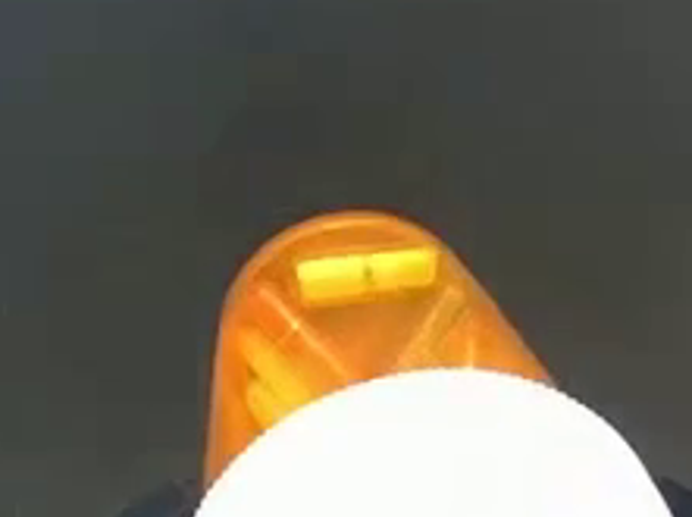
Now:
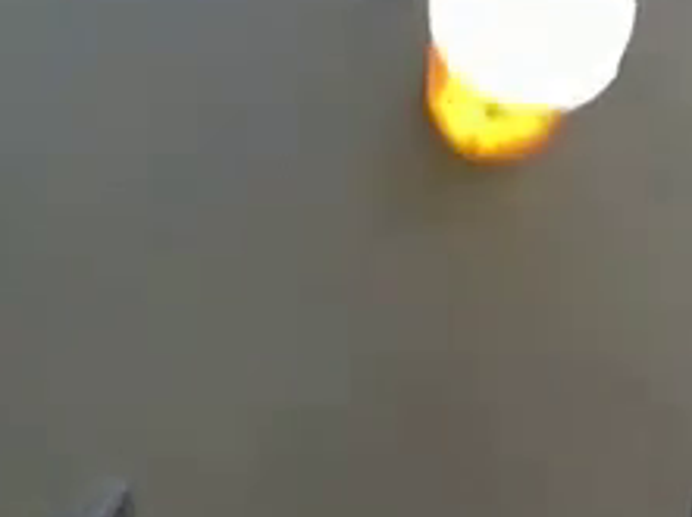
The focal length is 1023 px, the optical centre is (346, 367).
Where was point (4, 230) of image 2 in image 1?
out of view
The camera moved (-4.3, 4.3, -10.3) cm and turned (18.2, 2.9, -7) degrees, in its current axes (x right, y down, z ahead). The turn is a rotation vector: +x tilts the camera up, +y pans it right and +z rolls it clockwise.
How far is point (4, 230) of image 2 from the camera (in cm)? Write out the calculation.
Match in image 1: out of view, so can't triangulate
Depth ≈ 28.9 cm
